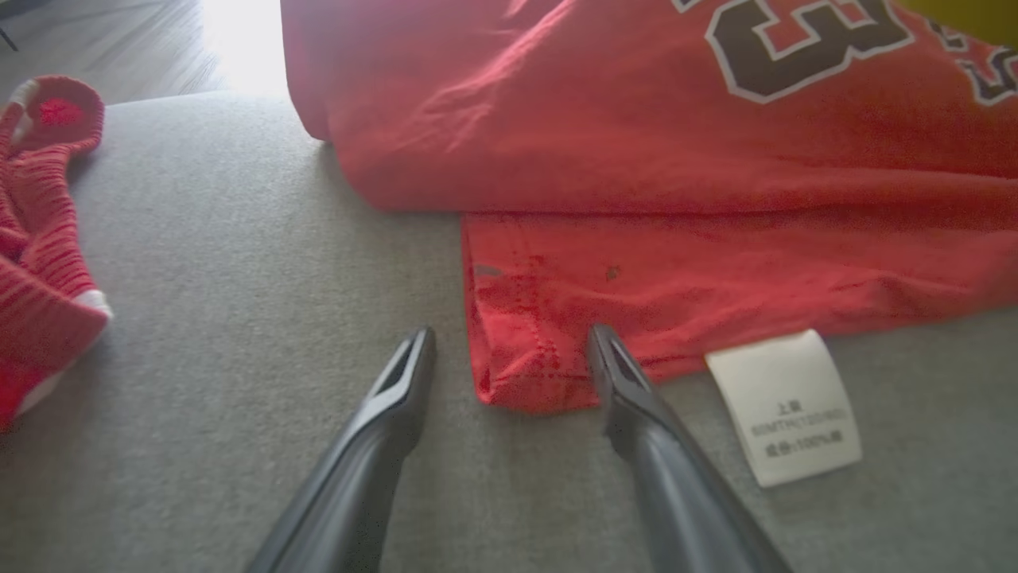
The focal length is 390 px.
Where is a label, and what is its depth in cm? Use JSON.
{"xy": [782, 407], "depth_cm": 8.8}
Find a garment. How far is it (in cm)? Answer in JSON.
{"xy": [635, 160], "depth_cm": 12.6}
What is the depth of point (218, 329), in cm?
11.1
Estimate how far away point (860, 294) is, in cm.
10.2
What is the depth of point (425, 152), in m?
0.124
